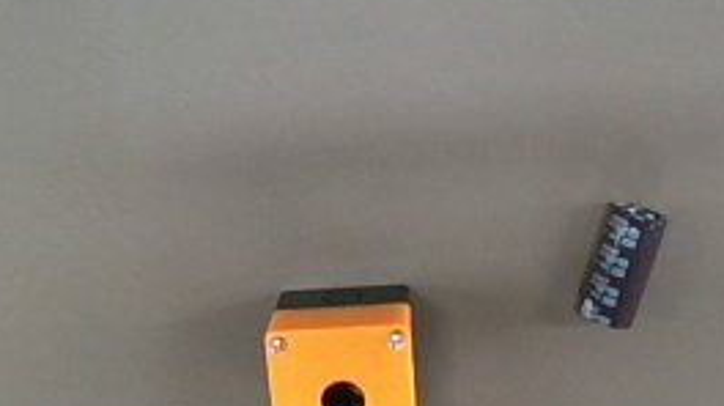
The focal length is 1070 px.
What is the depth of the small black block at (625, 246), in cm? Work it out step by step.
Physical size ≈ 6.7 cm
Opposite edges: (600, 325), (640, 203)
Size in the image = √((640 − 600)² + (325 − 203)²) = 128 px
Distance = focal length × physical size ÷ size in the image = 1070 × 6.7 ÷ 128 = 56.0 cm
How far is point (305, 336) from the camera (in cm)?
52.3
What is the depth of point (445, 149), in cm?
55.8
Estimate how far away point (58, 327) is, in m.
0.587
